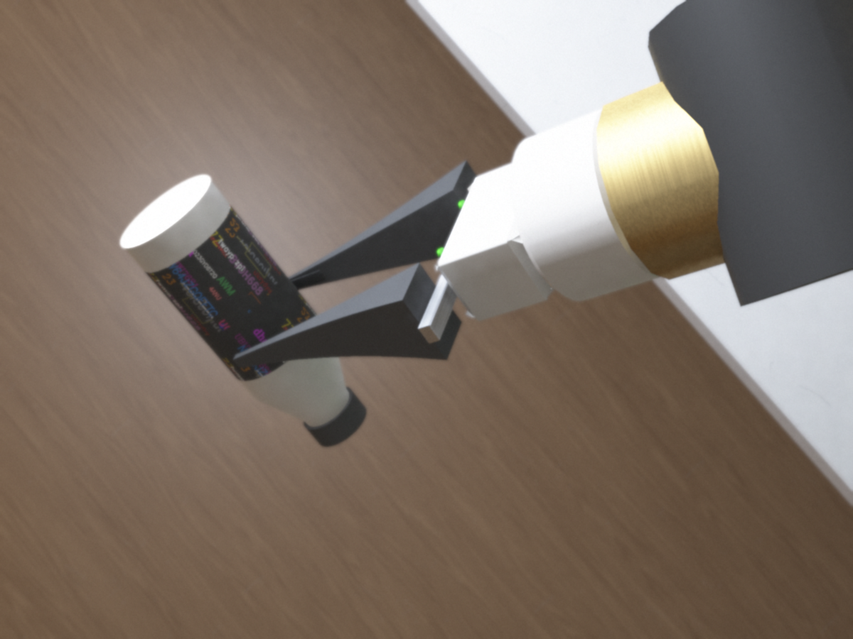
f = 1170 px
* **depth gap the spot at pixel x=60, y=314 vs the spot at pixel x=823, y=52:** 110.1 cm
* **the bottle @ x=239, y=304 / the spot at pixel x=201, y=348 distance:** 96.5 cm
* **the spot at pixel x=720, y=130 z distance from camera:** 38.8 cm
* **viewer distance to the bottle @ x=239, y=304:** 52.6 cm
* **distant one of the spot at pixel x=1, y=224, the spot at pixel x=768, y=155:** the spot at pixel x=1, y=224
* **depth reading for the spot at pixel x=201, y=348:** 146.9 cm
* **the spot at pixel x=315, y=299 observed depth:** 148.1 cm
